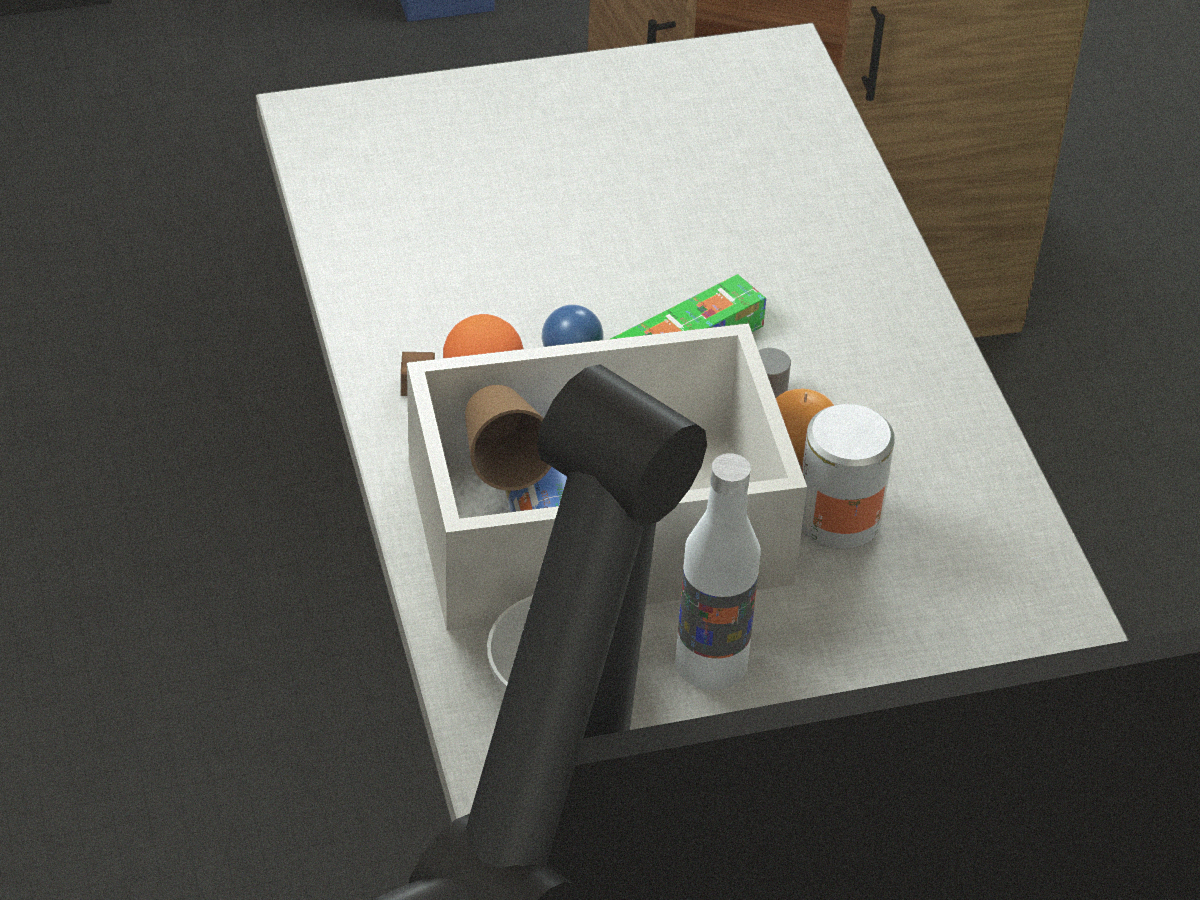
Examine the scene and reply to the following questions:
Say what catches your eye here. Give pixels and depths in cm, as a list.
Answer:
- cup (504, 438): 240.2 cm
- can (846, 475): 234.7 cm

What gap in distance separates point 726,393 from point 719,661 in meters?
0.299

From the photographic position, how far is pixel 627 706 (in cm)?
186.3

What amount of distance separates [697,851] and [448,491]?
1.674 feet

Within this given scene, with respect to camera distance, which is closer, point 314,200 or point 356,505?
point 314,200

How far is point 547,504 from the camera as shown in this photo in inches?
92.16

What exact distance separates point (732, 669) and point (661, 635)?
0.265 feet

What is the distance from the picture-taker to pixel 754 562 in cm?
221.0

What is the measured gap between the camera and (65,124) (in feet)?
13.803

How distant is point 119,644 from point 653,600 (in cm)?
130.8

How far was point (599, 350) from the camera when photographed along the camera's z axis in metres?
2.405

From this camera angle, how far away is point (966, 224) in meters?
3.787

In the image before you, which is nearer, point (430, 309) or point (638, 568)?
point (638, 568)

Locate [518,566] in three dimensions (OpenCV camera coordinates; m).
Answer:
(-0.067, 0.095, 2.296)

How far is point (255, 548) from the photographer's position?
361.6 centimetres

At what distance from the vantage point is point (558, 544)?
170.6cm

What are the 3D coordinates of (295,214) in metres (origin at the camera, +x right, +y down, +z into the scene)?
(-0.293, -0.227, 2.699)

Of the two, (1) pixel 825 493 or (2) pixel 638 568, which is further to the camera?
(1) pixel 825 493
